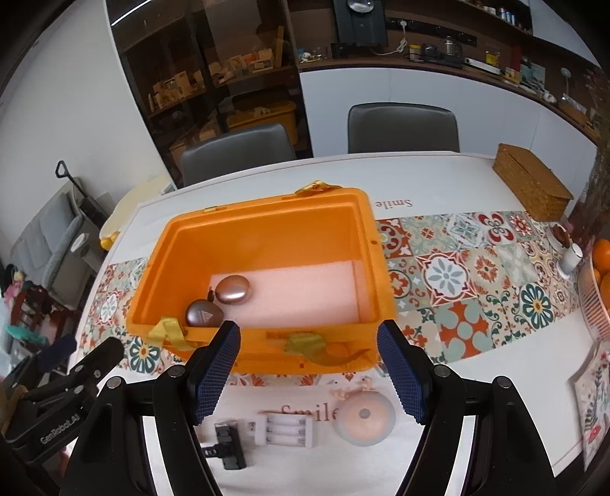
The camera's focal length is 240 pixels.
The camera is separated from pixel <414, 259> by 38 cm.
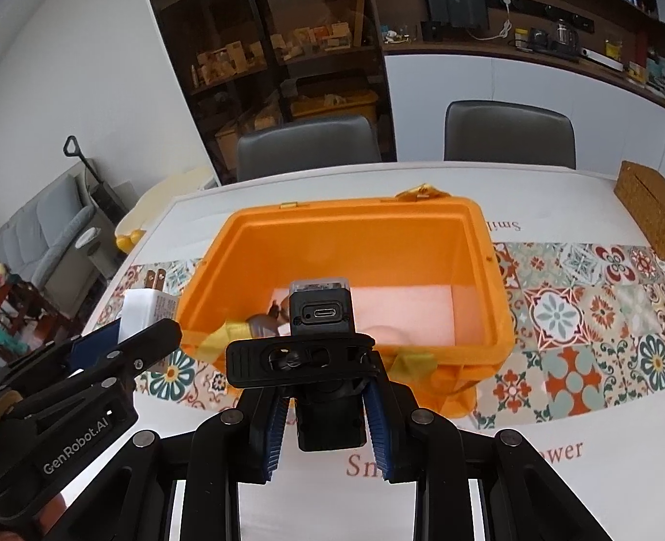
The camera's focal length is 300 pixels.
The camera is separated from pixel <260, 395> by 8 cm.
